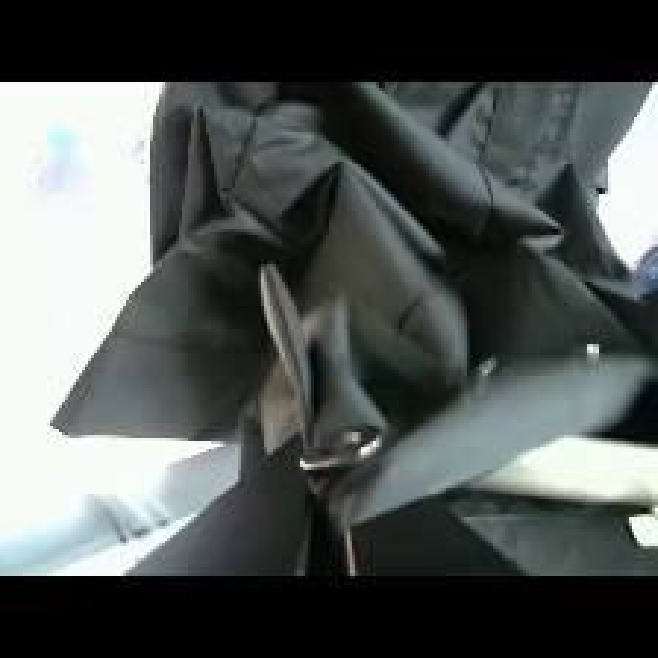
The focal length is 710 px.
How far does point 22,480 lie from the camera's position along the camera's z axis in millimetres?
285

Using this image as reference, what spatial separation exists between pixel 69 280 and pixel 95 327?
0.025 meters

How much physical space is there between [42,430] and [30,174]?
102mm

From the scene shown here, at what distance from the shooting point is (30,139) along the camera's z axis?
0.236 meters

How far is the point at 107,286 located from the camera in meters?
0.277

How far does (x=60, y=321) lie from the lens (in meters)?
0.270

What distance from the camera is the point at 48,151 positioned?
243 millimetres

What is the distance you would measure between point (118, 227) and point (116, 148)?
3.0cm

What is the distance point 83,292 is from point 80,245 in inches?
0.74

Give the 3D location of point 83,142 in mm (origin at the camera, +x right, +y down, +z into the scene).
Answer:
(-79, -70, 250)

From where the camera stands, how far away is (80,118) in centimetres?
24.6

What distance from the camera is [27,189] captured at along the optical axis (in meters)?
0.242

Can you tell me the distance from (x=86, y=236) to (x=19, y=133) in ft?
0.147

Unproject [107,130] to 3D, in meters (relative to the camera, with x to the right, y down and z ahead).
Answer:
(-0.072, -0.075, 0.253)

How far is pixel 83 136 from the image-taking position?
9.79 inches

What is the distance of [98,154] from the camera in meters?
0.255

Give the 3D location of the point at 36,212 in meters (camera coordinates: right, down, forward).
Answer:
(-0.094, -0.045, 0.247)

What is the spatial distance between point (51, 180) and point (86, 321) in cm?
5.7
